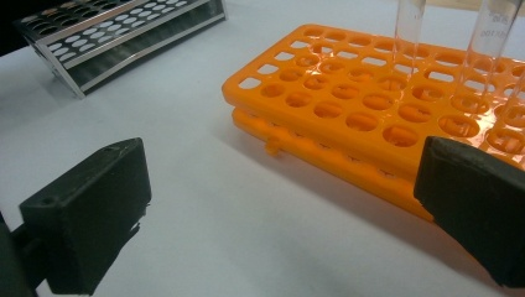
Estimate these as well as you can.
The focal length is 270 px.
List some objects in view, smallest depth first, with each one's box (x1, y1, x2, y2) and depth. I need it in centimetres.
clear test tube: [452, 0, 524, 114], 12.8 cm
clear test tube: [393, 0, 426, 77], 17.1 cm
orange test tube rack: [223, 25, 525, 222], 17.6 cm
metal test tube rack: [14, 0, 227, 98], 31.7 cm

